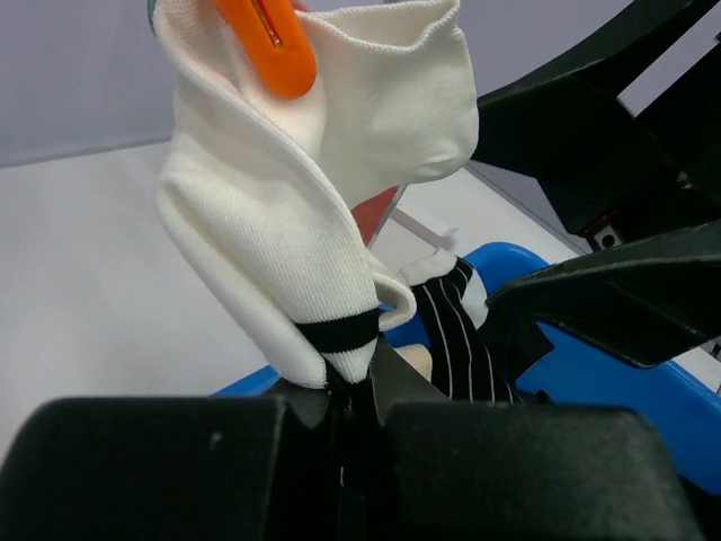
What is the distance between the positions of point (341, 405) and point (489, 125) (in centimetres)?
14.7

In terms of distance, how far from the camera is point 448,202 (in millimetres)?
695

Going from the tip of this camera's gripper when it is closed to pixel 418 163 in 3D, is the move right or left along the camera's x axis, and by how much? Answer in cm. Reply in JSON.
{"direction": "right", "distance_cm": 2.1}

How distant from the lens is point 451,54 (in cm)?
11.8

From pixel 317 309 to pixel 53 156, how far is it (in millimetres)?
626

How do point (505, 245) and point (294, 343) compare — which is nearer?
point (294, 343)

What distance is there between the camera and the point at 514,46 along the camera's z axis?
2.442 feet

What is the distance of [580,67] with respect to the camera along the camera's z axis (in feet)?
0.56

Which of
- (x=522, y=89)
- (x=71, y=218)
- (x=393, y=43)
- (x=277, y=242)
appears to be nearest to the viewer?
(x=277, y=242)

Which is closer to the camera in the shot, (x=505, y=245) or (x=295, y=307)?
(x=295, y=307)

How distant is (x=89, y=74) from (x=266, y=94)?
1.838 feet

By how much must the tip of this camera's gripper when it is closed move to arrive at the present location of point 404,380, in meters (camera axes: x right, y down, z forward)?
(0.012, 0.004, -0.059)

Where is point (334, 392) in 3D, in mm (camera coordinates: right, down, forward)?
(-5, 23, 86)

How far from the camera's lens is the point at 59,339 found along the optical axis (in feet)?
1.24

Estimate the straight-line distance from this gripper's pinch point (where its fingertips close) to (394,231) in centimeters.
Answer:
46.7

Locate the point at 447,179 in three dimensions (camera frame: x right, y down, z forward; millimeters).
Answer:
(145, -156, 743)

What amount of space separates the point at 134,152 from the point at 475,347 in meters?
0.52

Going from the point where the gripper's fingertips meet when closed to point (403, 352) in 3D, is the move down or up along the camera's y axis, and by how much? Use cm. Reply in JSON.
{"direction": "down", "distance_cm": 3.6}

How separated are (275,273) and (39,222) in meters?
0.49

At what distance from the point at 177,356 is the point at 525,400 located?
0.32 metres

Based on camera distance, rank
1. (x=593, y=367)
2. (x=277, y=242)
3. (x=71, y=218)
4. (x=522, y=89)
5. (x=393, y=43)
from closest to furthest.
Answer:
(x=277, y=242)
(x=393, y=43)
(x=522, y=89)
(x=593, y=367)
(x=71, y=218)

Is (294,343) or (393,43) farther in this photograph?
(393,43)

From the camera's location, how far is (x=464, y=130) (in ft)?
0.43

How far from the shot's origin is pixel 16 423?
0.33 m

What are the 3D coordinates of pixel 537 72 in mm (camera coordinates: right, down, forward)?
(73, -83, 181)

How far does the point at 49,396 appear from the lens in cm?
34.4

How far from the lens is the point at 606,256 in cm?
13.2
